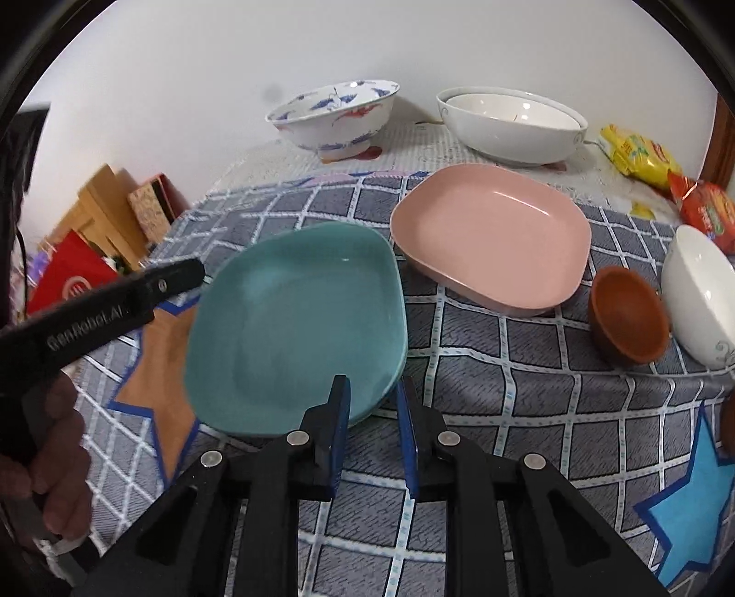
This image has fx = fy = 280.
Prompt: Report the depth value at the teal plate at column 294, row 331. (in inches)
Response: 6.9 in

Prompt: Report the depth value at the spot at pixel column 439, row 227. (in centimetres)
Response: 21.1 cm

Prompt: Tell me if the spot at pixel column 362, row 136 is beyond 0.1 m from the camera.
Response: yes

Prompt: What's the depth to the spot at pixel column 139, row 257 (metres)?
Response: 0.606 m

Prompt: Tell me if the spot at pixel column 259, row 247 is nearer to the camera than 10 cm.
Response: no

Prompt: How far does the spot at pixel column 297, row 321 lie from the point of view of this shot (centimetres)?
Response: 17.9 cm

